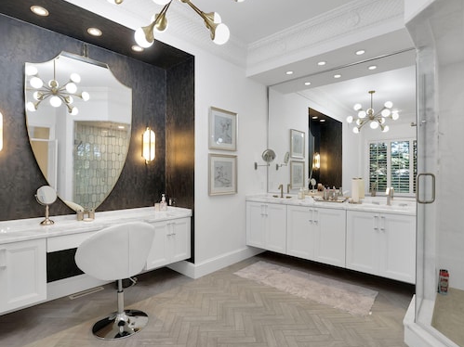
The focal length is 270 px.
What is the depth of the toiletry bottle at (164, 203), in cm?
356.4
